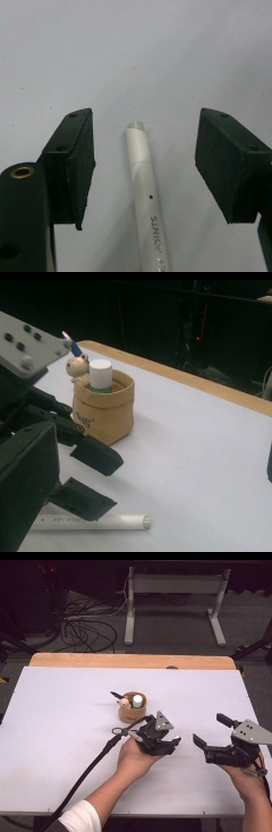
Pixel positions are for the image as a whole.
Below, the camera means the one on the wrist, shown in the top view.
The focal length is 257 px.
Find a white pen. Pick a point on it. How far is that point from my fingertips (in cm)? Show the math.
Where the fingertips would meet: pixel (150, 145), depth ≈ 11.2 cm
White pen: pixel (145, 194), depth ≈ 13.1 cm
Forward = object depth − fingertip depth = 13.1 − 11.2 = 1.9 cm
Right of the fingertips ≈ -0.1 cm
Down from the fingertips ≈ 2.5 cm
Straight-line distance = √(forward² + right² + down²) = √(1.9² + (-0.1)² + 2.5²) = 3.1 cm
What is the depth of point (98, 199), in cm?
14.0
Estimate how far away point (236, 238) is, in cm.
13.2
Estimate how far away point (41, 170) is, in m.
0.075
